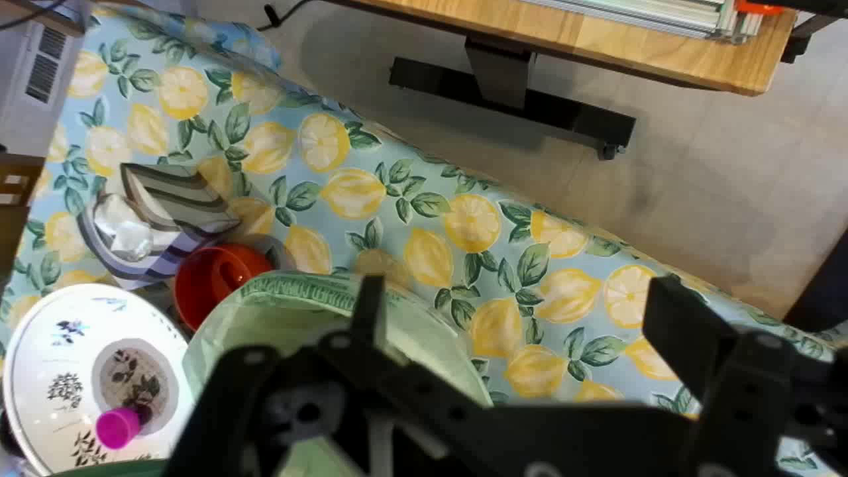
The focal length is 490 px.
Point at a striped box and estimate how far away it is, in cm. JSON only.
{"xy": [179, 198], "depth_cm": 61.9}
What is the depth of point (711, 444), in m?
0.076
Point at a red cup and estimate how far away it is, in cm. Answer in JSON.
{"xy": [206, 278], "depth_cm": 69.6}
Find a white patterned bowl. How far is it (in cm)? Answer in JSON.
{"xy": [59, 364], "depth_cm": 76.7}
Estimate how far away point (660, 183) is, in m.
1.405
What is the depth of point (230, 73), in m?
0.689
